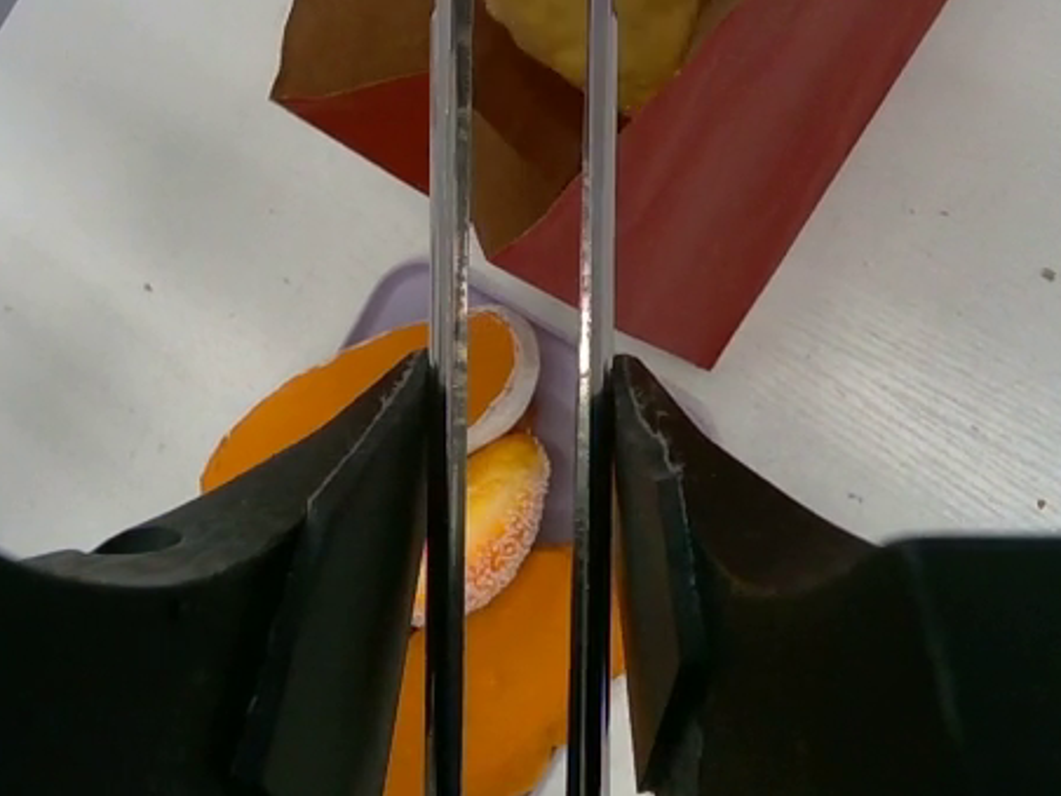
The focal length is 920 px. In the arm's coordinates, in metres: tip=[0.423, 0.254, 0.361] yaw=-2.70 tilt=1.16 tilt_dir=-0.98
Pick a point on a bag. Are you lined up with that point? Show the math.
Bag: at (766, 66)
Going straight down, the gripper lands at: (759, 463)
Error right in the picture ≈ 0.029 m
Error up in the picture ≈ 0.116 m
Picture right, in the arm's axes = (cos(yaw), sin(yaw)) = (cos(-2.70), sin(-2.70)) = (-0.904, -0.427)
Picture up, in the arm's axes = (-sin(yaw), cos(yaw)) = (0.427, -0.904)
Move = error right * picture right + error up * picture up = 0.029 * (-0.904, -0.427) + 0.116 * (0.427, -0.904) = (0.023, -0.117) m
Target = tip + move = (0.423, 0.254) + (0.023, -0.117) = (0.446, 0.137) m
Length of the move = sqrt(0.023^2 + (-0.117)^2) = 0.119 m
Lined up (within 0.02 m)? 0.119 >= 0.02, so no
